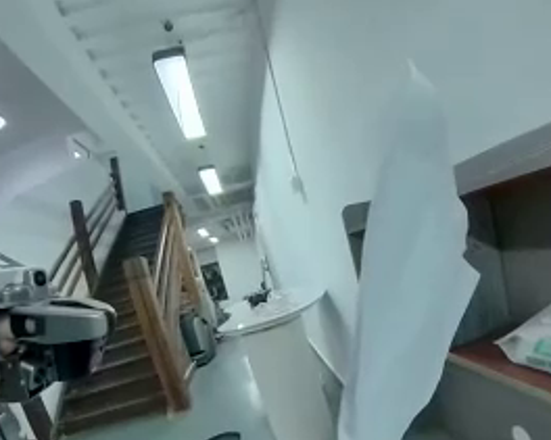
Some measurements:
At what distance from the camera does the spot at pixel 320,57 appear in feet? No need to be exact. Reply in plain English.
The spot at pixel 320,57 appears at a camera distance of 3 feet.
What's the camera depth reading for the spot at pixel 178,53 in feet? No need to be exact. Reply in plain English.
The spot at pixel 178,53 has a depth from the camera of 6 feet.
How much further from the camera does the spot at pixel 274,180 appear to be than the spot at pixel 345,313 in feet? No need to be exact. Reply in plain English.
In this image, the spot at pixel 274,180 is behind the spot at pixel 345,313 by roughly 4 feet.
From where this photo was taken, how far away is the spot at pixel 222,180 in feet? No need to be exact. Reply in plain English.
The camera sees the spot at pixel 222,180 at a depth of 15 feet.
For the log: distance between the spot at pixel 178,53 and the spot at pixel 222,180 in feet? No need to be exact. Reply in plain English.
The direct distance between the spot at pixel 178,53 and the spot at pixel 222,180 works out to 9 feet.
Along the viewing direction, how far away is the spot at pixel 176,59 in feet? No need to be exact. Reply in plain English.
The distance between the camera and the spot at pixel 176,59 comes out to 6 feet.
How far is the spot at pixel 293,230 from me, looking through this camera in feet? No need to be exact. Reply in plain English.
Looking through the camera, the spot at pixel 293,230 is about 7 feet away.
